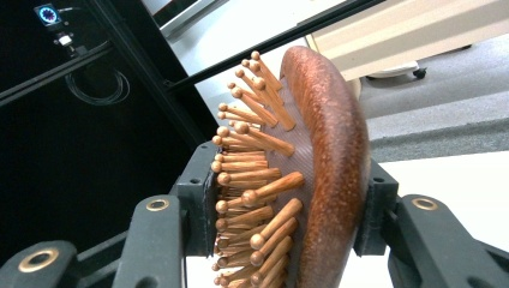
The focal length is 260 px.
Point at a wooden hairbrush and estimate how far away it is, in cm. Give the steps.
Location: (291, 165)
Opposite edges: (211, 166), (369, 168)
Span in pixels = sqrt((369 - 211)**2 + (168 - 166)**2) = 158 px
True span ~ 5.2 cm
Distance = focal length * true span / span in pixels = 260 * 5.2 / 158 = 8.6 cm
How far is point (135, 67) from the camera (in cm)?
130.0
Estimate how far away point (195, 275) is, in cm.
33.7
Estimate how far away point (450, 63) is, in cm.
153.9
